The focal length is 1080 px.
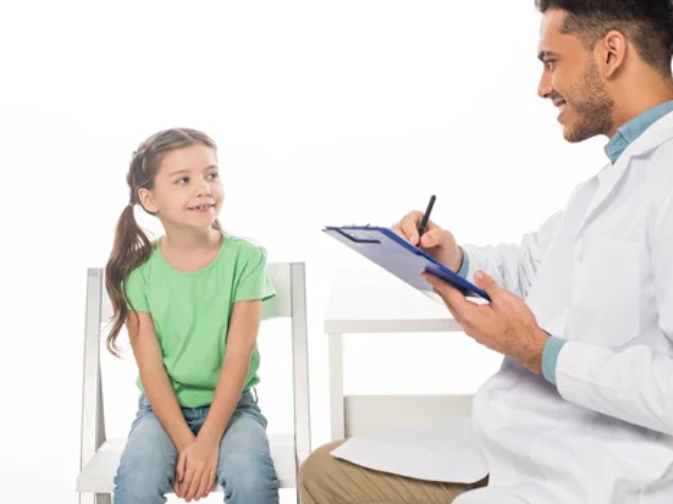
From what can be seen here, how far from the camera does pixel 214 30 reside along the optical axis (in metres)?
3.55

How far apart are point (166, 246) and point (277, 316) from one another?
0.29m

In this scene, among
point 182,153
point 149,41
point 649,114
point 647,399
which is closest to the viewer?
point 647,399

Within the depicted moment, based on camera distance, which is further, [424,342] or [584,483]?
[424,342]

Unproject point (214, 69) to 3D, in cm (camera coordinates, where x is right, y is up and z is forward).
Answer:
(-40, 60, 356)

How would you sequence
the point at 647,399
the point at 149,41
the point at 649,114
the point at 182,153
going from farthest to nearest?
the point at 149,41 > the point at 182,153 > the point at 649,114 > the point at 647,399

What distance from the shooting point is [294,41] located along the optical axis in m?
3.57

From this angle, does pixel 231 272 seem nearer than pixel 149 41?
Yes

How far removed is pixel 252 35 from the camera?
3561 mm

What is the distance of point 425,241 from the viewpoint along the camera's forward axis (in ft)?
6.61

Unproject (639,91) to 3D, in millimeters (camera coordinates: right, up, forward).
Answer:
(459, 244, 1639)

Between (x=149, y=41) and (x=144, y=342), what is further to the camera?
(x=149, y=41)

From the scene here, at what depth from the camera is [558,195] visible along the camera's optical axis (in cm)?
360

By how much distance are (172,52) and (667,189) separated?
2.35m

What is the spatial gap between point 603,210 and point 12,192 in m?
2.48

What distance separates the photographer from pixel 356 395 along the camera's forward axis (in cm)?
228

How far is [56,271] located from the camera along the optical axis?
364 cm

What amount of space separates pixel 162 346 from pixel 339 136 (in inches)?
57.0

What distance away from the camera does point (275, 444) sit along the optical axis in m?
2.33

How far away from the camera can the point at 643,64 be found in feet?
5.37

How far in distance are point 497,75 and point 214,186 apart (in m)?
1.56

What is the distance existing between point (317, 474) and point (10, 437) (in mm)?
1971

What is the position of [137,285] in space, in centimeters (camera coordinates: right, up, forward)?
(-43, -7, 235)
